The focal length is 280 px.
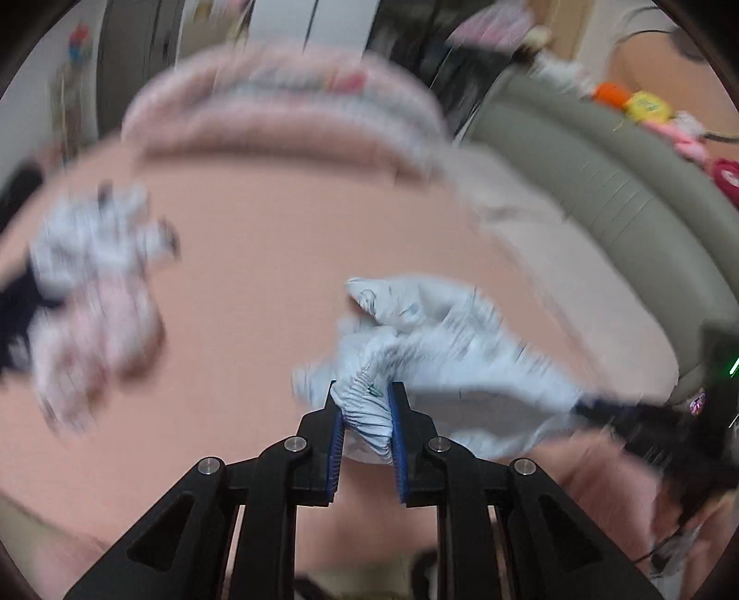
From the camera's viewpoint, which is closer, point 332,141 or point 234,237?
point 234,237

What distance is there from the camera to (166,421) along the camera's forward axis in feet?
0.849

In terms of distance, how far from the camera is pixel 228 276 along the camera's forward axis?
1.389 feet

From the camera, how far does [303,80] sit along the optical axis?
0.578 metres

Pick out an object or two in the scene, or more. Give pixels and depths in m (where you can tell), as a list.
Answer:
- pink bed sheet (277, 259): 0.472 m
- grey padded headboard (601, 176)

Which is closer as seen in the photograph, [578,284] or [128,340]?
[128,340]

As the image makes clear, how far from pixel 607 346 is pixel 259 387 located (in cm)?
65.3

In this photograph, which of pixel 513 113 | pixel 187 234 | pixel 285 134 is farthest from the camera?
pixel 513 113

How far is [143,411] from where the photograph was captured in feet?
0.836

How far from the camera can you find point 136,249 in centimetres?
35.5

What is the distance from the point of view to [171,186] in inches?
22.22

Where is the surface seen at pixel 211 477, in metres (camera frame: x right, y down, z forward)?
(-0.043, 0.047, 0.062)

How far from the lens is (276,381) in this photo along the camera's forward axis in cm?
33.3

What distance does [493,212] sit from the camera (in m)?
0.760

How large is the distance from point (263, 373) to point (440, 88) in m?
2.448

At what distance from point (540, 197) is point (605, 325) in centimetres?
62.2

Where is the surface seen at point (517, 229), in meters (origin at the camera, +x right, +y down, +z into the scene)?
(0.433, -0.233, 0.707)

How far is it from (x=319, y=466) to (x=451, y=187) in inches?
38.20
